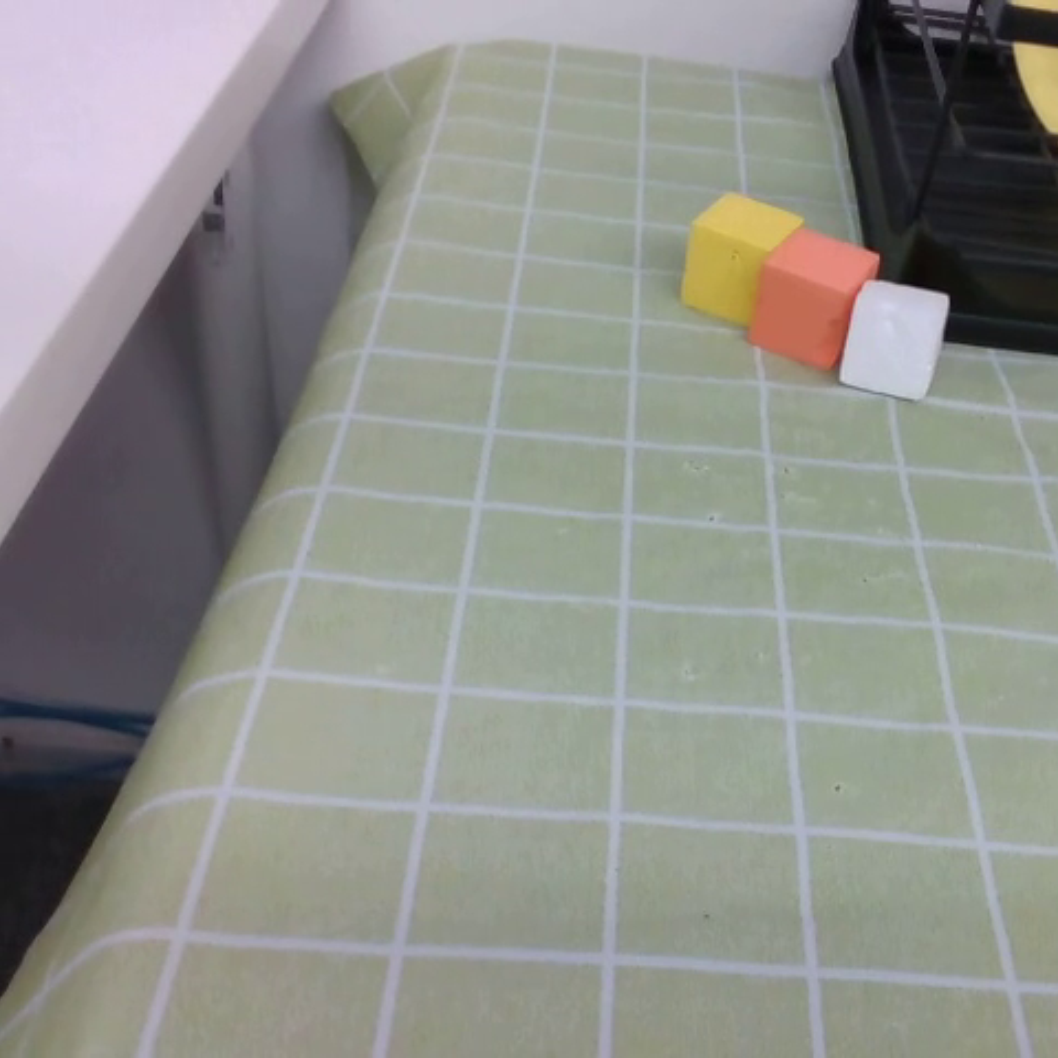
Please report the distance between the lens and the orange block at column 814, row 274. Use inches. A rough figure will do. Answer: 19 in
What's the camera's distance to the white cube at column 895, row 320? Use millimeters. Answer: 479 mm
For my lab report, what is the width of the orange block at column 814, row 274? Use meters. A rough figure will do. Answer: 0.04 m
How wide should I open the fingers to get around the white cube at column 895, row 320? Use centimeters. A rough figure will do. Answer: 3 cm
